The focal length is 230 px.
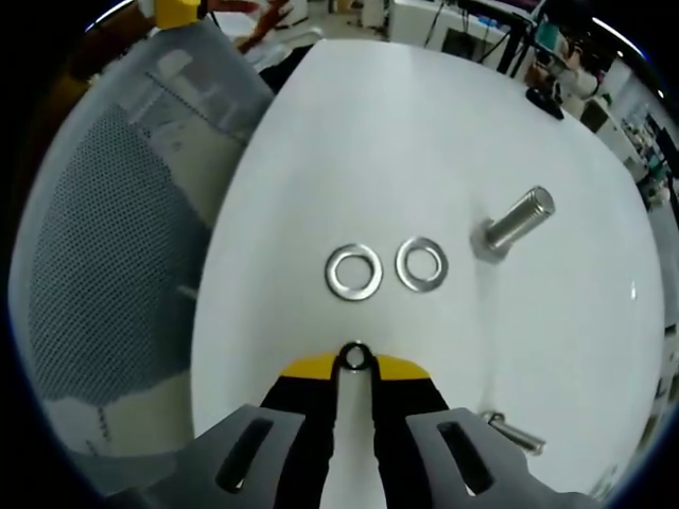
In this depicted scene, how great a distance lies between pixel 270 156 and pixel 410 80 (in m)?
0.215

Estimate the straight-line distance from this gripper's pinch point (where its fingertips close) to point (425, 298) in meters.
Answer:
0.059

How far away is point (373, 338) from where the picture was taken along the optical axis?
0.126 metres

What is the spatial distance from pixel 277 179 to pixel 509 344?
0.214 metres

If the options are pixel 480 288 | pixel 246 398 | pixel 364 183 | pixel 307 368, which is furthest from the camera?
pixel 364 183

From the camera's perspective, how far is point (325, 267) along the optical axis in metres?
0.140

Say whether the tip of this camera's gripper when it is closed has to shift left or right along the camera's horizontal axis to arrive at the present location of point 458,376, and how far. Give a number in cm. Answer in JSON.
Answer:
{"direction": "right", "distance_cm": 6.7}

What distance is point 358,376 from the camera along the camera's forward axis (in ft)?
0.389

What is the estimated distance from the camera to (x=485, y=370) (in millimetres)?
116

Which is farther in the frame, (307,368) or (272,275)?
(272,275)

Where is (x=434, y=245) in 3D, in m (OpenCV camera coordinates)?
(0.058, -0.009, 0.143)

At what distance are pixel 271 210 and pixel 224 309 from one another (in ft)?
0.253

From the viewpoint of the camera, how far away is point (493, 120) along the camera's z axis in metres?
0.197

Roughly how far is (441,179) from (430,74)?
221 millimetres

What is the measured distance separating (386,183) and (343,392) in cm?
14.5

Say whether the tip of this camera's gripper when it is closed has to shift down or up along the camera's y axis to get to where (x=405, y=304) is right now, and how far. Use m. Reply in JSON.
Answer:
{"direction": "up", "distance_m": 0.034}

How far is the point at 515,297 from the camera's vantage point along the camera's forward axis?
0.131 metres

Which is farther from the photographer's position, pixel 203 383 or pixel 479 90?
pixel 479 90

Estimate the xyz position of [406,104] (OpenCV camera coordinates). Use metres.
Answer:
(0.065, -0.168, 0.197)

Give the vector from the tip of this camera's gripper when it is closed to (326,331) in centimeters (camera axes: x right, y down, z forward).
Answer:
(-1.7, -1.9, 0.2)

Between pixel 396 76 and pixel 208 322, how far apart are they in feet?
1.116

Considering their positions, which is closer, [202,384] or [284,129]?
[202,384]

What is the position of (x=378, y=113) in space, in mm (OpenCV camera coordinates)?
(31, -144, 189)

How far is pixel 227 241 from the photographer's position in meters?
0.147

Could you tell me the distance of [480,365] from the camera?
0.117 metres

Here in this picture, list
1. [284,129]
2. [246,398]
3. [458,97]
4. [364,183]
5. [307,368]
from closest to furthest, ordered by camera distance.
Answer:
[307,368] → [246,398] → [364,183] → [284,129] → [458,97]

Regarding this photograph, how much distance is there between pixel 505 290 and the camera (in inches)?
5.23
